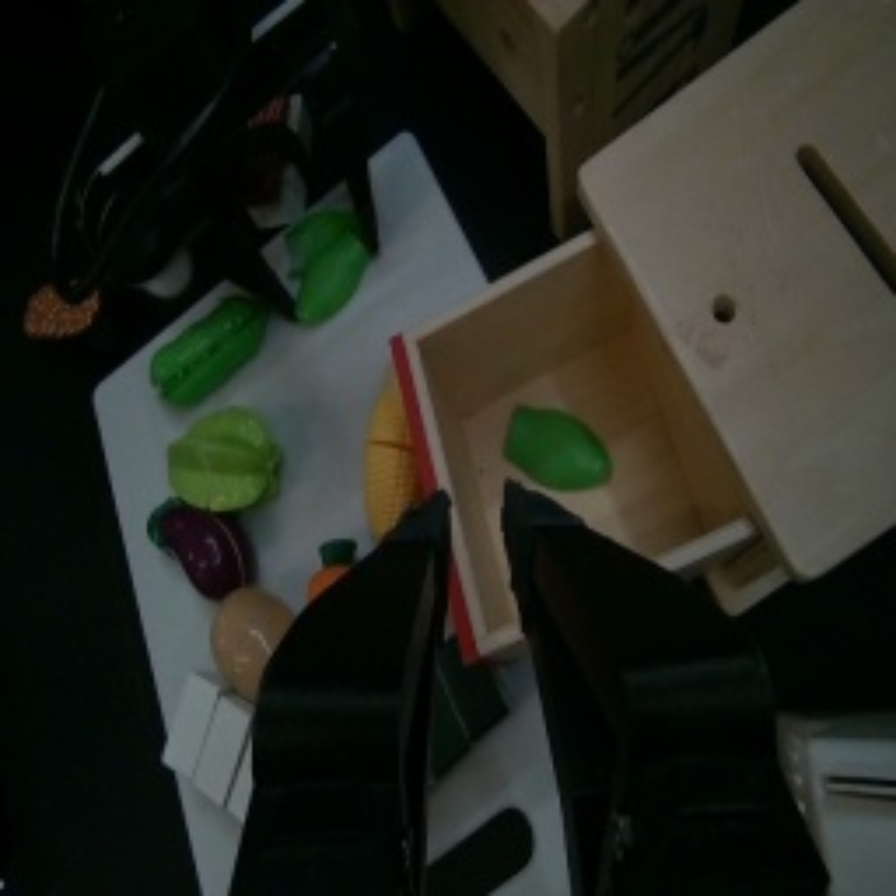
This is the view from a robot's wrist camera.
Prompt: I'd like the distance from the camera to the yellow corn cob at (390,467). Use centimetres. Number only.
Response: 29.0

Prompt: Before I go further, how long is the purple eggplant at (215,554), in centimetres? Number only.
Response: 6.3

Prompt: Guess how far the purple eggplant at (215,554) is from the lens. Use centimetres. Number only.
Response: 30.7

